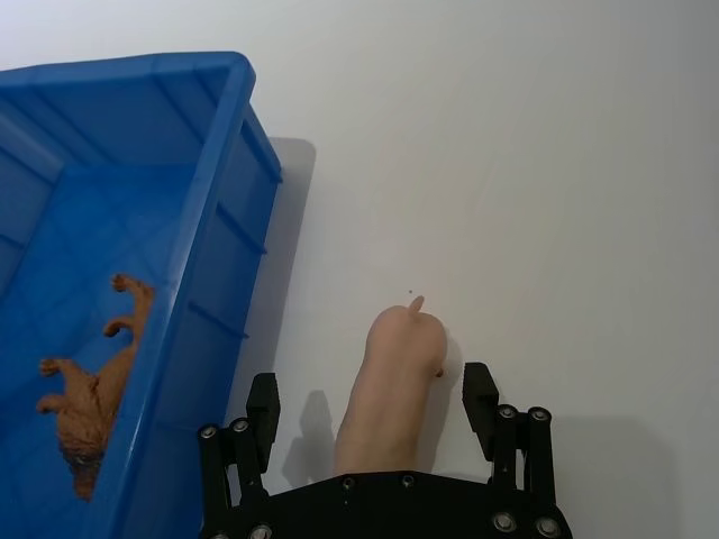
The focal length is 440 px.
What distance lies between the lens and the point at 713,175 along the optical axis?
21.6 centimetres

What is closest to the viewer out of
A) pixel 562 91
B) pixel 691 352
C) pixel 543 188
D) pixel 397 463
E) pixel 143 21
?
pixel 397 463

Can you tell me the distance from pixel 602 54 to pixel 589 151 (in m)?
0.072

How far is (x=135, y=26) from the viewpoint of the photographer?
0.364 meters

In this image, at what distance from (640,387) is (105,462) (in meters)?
0.205

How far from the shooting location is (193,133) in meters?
0.251

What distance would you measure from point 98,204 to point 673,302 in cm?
32.2

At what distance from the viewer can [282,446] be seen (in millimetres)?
202

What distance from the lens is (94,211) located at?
27.8 cm

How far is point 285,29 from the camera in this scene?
324 millimetres

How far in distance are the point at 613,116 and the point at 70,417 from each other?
12.06 inches

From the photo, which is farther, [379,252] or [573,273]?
[379,252]

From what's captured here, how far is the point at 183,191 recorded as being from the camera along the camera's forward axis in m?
0.271

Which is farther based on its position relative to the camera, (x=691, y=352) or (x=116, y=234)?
(x=116, y=234)

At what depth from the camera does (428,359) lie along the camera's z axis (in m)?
0.162

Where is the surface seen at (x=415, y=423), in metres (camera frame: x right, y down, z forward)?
(0.021, 0.055, 0.157)

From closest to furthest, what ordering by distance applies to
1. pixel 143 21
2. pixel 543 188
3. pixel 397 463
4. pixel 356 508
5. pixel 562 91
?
pixel 356 508
pixel 397 463
pixel 543 188
pixel 562 91
pixel 143 21

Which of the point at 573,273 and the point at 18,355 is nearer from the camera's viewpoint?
the point at 573,273

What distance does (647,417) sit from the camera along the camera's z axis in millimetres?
179

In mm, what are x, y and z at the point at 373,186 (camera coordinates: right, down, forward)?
(9, -47, 252)

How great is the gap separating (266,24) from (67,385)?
0.281 m

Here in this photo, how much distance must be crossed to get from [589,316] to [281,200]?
173 mm

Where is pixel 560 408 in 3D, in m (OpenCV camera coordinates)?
(0.086, 0.059, 0.187)
